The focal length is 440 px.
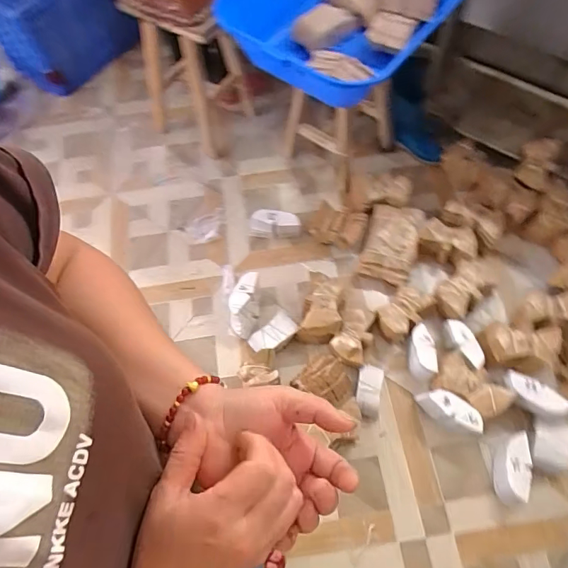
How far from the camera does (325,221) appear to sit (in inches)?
59.56

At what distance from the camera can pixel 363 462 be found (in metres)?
1.260

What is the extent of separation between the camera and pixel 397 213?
5.057ft

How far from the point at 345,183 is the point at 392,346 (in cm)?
66.5

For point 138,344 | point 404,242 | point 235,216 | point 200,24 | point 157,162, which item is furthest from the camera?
point 157,162

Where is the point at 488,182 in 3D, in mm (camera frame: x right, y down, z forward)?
(752, -372, 1629)

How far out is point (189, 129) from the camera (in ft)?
6.099

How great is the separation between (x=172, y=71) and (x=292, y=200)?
0.678 m

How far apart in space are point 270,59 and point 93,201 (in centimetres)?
89.3

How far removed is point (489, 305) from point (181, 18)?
1.302m

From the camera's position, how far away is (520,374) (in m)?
1.232

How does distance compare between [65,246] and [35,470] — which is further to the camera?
[65,246]

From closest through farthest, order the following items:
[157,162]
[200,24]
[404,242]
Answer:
[200,24]
[404,242]
[157,162]

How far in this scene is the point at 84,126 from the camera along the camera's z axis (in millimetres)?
1889

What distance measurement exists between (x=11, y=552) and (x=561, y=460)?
1.341m

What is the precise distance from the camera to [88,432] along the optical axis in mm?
240

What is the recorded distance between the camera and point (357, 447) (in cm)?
128.3

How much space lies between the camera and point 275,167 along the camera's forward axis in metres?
1.732

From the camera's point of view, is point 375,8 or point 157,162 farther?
point 157,162

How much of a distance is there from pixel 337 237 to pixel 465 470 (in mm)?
792

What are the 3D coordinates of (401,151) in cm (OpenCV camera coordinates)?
(46.6, -52.6, 175.9)

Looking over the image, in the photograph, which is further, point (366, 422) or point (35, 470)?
point (366, 422)

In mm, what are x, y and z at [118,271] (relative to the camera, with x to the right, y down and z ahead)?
(-151, -11, 404)
